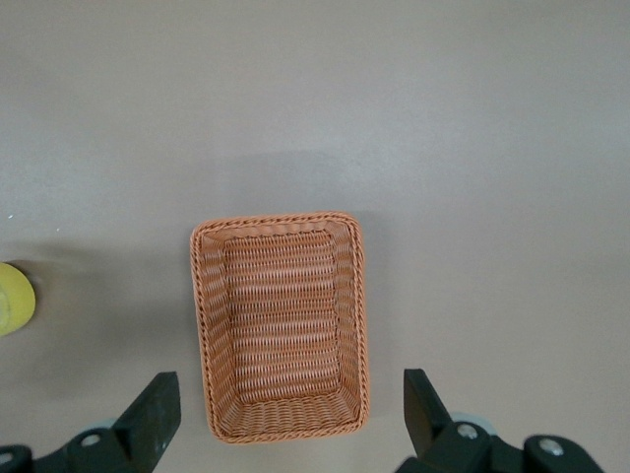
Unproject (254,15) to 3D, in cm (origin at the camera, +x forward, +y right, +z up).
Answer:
(55.8, -9.3, 32.8)

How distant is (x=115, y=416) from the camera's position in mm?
616

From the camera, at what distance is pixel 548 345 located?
638mm

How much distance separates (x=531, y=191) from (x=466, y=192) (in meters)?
0.107

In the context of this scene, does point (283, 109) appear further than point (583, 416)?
No

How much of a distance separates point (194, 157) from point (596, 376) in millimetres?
761

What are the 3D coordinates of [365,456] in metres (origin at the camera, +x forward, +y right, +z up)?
(0.647, 0.082, -0.374)

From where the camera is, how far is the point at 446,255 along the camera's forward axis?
612 millimetres

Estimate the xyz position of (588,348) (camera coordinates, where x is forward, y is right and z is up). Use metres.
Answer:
(0.641, 0.460, -0.187)

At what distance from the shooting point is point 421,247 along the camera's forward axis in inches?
23.98

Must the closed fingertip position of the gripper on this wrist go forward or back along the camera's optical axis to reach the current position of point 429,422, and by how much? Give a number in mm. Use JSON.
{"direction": "back", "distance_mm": 49}

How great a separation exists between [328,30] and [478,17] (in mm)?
230

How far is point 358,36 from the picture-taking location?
1.862 feet

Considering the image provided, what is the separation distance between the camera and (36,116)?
562 millimetres

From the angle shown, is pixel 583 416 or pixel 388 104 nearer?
pixel 388 104

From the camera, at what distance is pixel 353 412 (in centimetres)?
60.0

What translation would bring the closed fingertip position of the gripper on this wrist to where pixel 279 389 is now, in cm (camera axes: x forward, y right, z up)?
(46.3, -5.3, -19.1)

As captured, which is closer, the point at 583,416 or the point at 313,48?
the point at 313,48

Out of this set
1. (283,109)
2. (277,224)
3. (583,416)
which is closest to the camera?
(277,224)

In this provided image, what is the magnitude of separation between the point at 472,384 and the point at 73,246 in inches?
26.92

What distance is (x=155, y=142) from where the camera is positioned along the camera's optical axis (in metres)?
0.574

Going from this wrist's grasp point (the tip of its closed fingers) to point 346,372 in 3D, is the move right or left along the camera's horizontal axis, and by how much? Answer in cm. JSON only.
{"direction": "right", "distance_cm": 5.9}

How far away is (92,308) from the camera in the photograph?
59.8cm

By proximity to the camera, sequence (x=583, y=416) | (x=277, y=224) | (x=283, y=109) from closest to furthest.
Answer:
1. (x=277, y=224)
2. (x=283, y=109)
3. (x=583, y=416)

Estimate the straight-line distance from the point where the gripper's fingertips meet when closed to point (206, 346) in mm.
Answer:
435

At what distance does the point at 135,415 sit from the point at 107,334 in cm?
57.1

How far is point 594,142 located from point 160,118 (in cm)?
67.7
